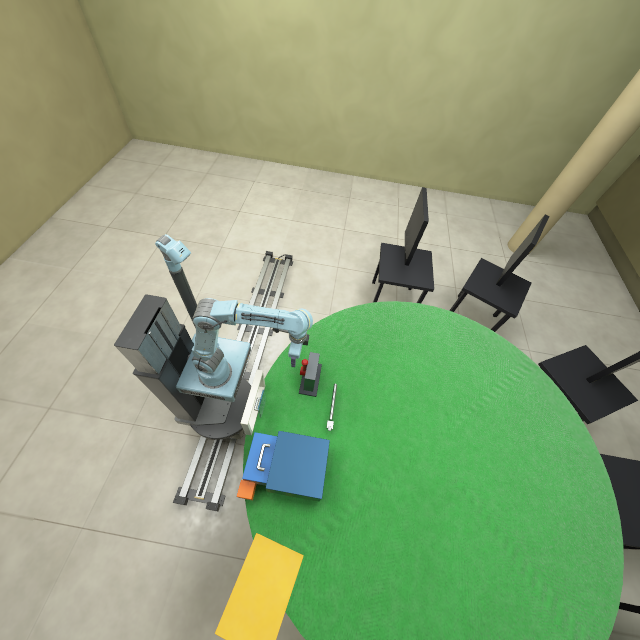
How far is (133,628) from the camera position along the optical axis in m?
1.580

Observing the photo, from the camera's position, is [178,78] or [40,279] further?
[178,78]

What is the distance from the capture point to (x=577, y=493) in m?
1.384

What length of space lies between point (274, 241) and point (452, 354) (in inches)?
86.80

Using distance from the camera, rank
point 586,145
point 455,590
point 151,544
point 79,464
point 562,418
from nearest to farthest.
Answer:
1. point 455,590
2. point 562,418
3. point 151,544
4. point 79,464
5. point 586,145

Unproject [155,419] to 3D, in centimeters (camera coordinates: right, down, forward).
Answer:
(-114.8, 69.4, 216.0)

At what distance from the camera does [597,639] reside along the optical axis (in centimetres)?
111.4

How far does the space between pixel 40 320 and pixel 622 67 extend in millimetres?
5575

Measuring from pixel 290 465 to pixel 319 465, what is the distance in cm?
11.6

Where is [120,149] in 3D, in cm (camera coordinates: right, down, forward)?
(-255.6, -218.4, 396.5)

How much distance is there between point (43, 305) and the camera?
8.518ft

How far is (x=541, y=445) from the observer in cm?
149.1

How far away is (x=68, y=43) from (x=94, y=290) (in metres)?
2.535

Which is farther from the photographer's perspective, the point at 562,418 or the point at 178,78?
the point at 178,78

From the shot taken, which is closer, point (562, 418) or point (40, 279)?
point (562, 418)

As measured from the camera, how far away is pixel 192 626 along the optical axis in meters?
1.602

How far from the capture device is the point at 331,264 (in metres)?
3.143

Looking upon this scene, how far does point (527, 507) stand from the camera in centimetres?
133.5

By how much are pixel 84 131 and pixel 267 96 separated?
2047 mm

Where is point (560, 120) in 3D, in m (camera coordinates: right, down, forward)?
(2.524, -2.094, 3.248)

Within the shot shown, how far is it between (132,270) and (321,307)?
5.893ft

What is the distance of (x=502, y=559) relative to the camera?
1224 millimetres

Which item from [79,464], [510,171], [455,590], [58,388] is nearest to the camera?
[455,590]
